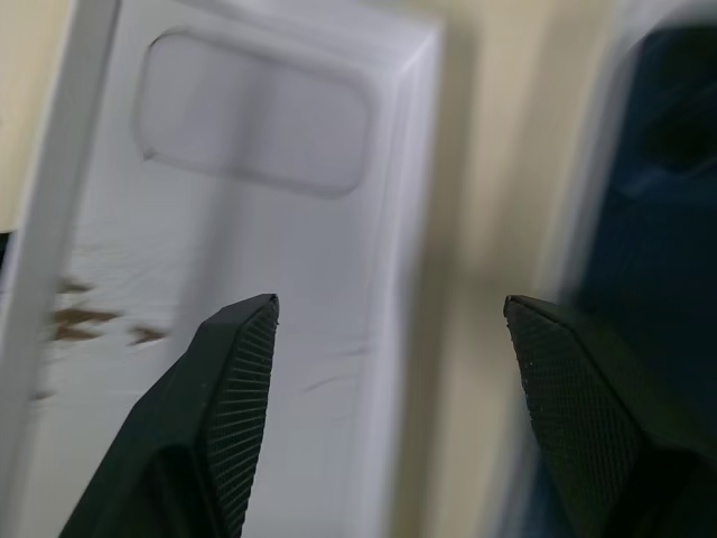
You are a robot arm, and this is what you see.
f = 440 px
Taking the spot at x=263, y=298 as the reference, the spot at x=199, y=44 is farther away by 4.9 centimeters.
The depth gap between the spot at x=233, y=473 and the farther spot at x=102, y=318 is 7.2 centimeters.
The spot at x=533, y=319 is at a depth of 9.0 centimeters.
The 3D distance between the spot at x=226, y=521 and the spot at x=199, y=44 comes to 14.4 centimeters.
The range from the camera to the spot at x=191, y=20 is 14.7 centimeters.
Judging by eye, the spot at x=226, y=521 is 6.4 centimeters from the camera.
